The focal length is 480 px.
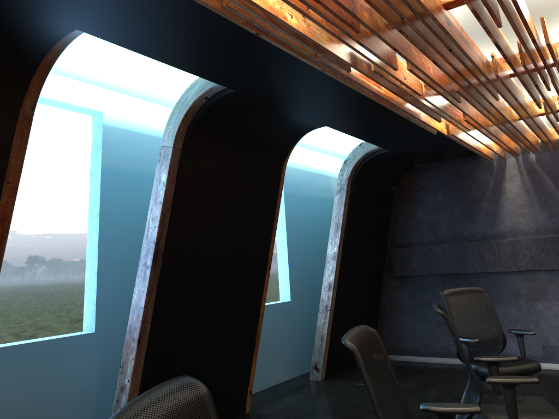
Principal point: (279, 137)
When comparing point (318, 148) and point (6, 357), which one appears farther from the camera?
point (318, 148)

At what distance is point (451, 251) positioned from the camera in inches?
294

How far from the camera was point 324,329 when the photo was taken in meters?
6.72

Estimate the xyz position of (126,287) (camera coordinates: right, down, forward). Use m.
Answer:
(-1.59, 1.56, 4.99)

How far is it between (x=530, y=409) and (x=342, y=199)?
404 cm

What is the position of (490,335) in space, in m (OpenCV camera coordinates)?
(2.10, 1.96, 4.76)

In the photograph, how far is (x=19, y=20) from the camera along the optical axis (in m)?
2.81

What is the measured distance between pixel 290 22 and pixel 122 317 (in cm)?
364

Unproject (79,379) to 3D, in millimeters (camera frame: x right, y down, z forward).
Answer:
(-1830, 2219, 4392)

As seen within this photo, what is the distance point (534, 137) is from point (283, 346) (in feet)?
15.1

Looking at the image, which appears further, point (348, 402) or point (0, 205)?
point (348, 402)

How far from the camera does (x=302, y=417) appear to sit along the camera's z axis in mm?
5069

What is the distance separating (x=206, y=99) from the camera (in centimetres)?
429

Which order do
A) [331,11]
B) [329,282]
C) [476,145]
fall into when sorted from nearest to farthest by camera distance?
[331,11] → [476,145] → [329,282]

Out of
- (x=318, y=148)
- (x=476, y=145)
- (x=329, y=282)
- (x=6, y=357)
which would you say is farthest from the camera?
(x=318, y=148)

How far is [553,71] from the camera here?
4098 mm

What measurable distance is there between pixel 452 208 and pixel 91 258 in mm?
5397

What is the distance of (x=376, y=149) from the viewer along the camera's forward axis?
6809 mm

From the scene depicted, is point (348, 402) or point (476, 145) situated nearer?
point (348, 402)

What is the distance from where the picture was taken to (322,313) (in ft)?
22.2

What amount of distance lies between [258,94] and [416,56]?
140 centimetres

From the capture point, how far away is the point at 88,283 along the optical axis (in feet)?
15.8

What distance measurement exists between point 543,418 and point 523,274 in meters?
4.42
